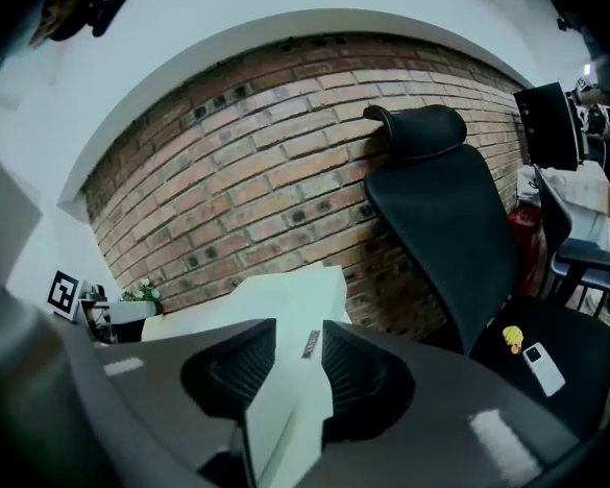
The range from the camera to pixel (269, 156) is 39 centimeters.
As for pixel (421, 247) and pixel (183, 144), the farther away is pixel (183, 144).
Looking through the camera, pixel (367, 152) is about 40 centimeters away.
Pixel (196, 193) is at a depth of 39 centimeters.
From where the picture was taken, pixel (214, 210) is about 41 centimeters away.
In this image, the depth of pixel (439, 169) is roughly 28 centimeters.
